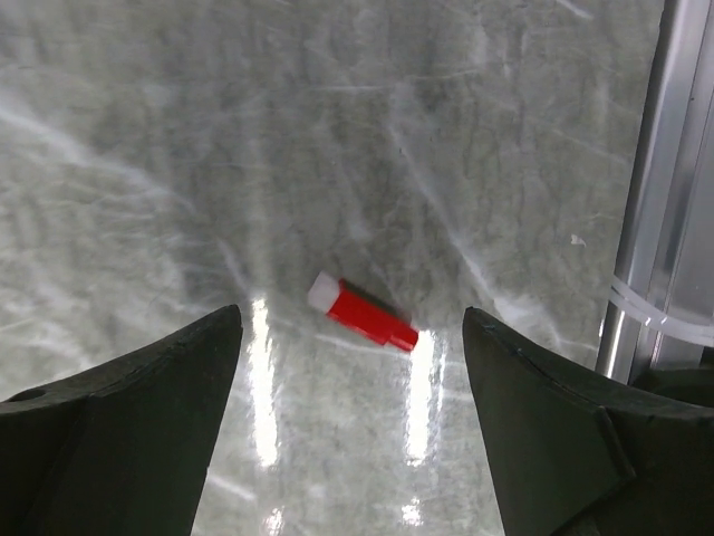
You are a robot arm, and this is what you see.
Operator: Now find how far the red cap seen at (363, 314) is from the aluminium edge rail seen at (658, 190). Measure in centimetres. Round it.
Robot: 11 cm
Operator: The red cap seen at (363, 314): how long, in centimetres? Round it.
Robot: 4 cm
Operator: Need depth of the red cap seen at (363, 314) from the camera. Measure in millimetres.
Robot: 146 mm
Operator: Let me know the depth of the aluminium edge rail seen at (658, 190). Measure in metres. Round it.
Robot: 0.15 m
